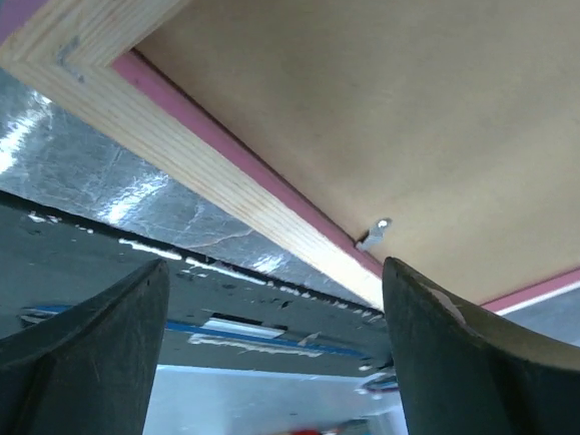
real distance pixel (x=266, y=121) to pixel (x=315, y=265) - 3.6 inches
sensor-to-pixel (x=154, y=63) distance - 4.2 inches
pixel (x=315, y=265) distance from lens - 8.2 inches
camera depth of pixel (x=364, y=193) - 7.2 inches
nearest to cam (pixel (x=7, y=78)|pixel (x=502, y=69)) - pixel (x=7, y=78)
